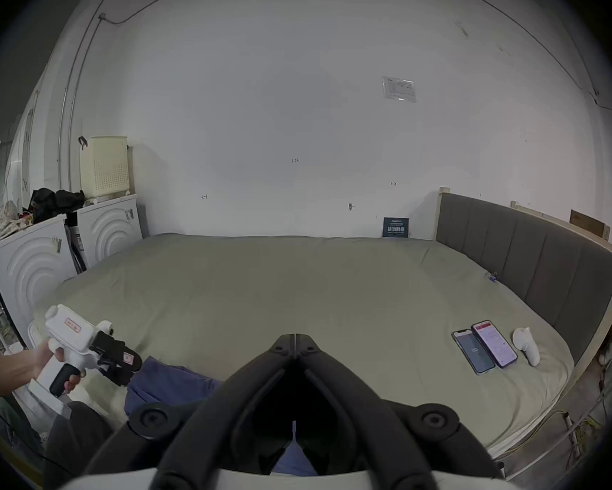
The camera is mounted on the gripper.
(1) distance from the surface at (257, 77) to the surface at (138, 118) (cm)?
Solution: Just about 105.3 centimeters.
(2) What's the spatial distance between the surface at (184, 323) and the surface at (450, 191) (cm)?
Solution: Best guess: 149.4 centimeters.
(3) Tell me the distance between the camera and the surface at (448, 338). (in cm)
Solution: 39.7 centimeters or so.
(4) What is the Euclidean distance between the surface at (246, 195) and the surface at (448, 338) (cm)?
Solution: Looks like 125.0 centimeters.
